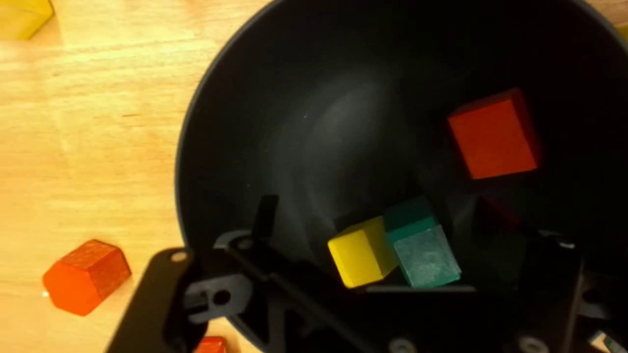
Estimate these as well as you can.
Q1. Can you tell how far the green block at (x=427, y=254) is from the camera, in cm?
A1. 16.1 cm.

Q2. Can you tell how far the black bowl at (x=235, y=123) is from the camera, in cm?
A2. 16.2 cm.

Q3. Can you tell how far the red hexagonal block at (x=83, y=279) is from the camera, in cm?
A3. 21.1 cm.

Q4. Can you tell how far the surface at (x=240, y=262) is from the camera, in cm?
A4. 10.6 cm.

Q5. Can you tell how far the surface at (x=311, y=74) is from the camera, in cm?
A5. 16.7 cm.

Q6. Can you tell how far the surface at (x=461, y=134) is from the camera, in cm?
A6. 15.8 cm.

